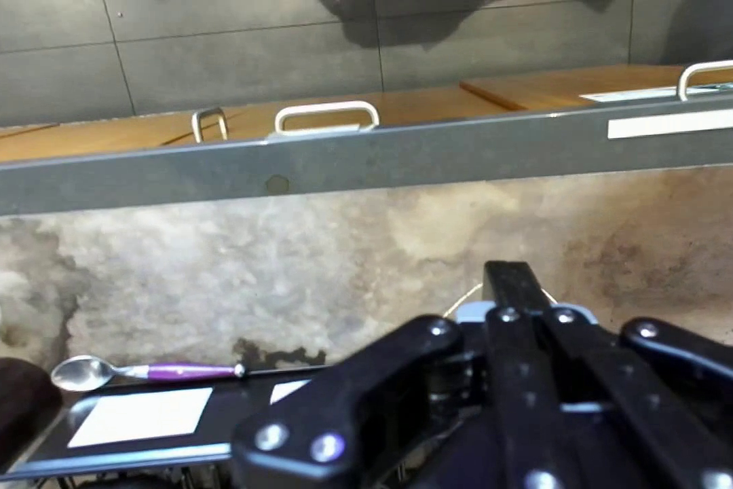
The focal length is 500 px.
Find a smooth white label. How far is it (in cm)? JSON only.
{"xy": [153, 415], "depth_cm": 42.0}
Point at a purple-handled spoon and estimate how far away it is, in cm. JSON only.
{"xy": [83, 372], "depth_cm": 45.3}
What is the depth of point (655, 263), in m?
0.445
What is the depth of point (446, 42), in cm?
118.6
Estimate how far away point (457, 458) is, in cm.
7.9
